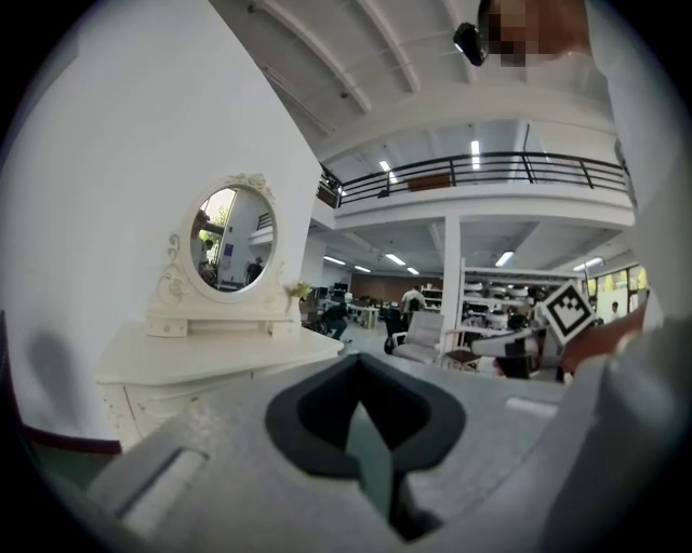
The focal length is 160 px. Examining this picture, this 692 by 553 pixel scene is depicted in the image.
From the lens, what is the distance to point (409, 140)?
4.184 m

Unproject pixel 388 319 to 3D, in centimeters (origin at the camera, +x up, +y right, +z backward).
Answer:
(-80.0, 65.5, -280.1)

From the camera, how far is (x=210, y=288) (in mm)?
643

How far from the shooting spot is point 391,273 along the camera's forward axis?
5919 mm

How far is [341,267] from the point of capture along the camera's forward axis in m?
5.812

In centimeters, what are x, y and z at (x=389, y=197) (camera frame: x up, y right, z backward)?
(140.5, 69.0, -276.7)

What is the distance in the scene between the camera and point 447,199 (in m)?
2.215

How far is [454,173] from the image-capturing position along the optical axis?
2.347m

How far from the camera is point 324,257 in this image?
16.917 feet

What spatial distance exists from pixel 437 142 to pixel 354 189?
333.5 centimetres

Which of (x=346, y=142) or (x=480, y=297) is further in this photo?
(x=346, y=142)

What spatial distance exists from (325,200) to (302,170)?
2.652 meters

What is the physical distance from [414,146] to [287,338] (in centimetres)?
620.6

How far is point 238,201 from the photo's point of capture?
752 millimetres

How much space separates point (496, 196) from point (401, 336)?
2.496m

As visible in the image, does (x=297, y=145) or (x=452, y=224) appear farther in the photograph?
(x=452, y=224)

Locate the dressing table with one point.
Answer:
(205,363)

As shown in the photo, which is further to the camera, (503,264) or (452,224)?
(503,264)
